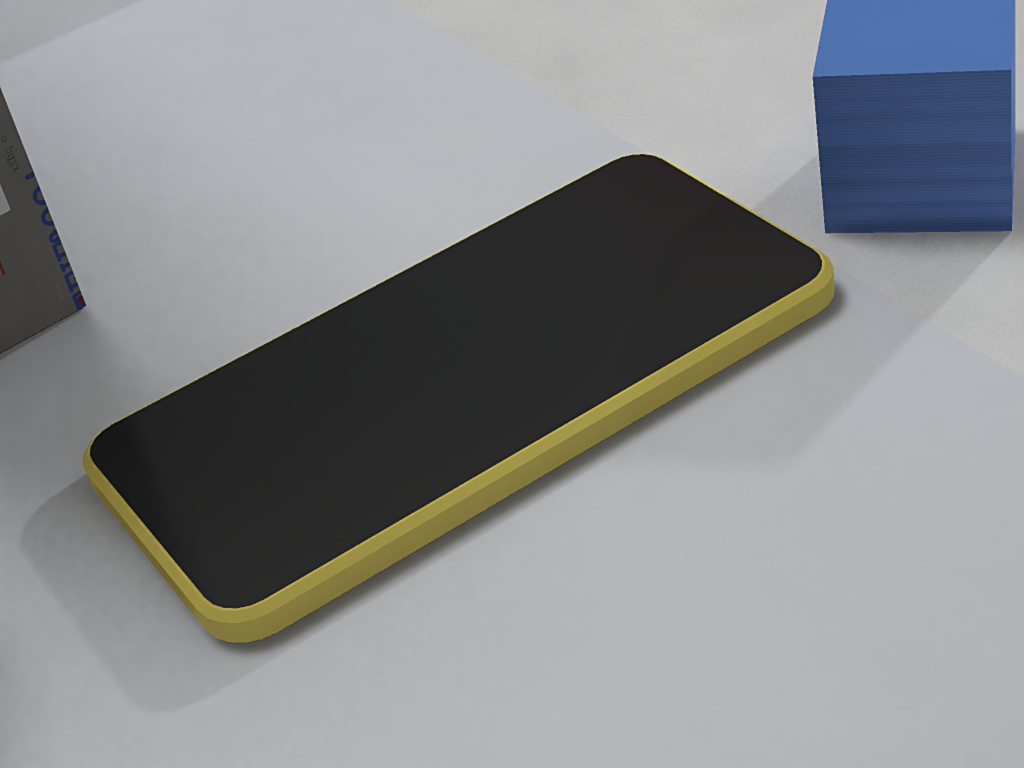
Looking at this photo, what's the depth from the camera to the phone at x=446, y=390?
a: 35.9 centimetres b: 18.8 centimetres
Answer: a
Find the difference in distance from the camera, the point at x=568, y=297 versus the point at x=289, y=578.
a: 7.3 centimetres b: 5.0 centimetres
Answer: b
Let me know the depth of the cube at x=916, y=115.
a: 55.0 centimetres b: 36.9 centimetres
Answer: b
